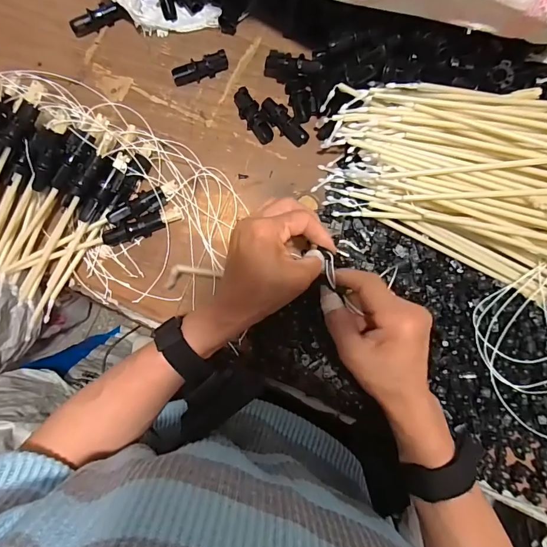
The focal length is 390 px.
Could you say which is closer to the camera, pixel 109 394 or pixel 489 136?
pixel 109 394

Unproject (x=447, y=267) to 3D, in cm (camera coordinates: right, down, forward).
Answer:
(18.2, -0.8, 42.3)

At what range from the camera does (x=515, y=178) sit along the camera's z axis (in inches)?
14.82

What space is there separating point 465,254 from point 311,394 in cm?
21.8

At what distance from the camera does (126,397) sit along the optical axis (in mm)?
298

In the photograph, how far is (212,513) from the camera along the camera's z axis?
22.1 centimetres

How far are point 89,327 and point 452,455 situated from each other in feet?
3.255

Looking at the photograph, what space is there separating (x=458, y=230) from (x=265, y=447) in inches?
11.27

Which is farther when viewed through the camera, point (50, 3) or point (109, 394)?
point (50, 3)

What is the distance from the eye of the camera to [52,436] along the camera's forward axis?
0.293m

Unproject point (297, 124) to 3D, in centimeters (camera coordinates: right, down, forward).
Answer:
(2.7, -17.0, 42.7)

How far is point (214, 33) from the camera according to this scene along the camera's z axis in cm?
45.2

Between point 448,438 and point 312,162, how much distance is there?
295 millimetres

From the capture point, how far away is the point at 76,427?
29.3 centimetres

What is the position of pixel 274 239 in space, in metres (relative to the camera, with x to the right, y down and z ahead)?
(0.000, -0.027, 0.303)

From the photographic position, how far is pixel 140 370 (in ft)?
0.993

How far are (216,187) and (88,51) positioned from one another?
0.801 feet

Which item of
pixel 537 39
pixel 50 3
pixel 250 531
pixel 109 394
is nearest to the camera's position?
pixel 250 531

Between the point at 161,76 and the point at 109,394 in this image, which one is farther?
the point at 161,76

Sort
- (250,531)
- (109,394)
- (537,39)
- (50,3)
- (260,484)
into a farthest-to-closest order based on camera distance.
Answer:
(50,3) > (537,39) > (109,394) > (260,484) > (250,531)

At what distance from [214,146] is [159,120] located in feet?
0.243

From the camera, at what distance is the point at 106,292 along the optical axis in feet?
1.371

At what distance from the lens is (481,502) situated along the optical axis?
12.39 inches
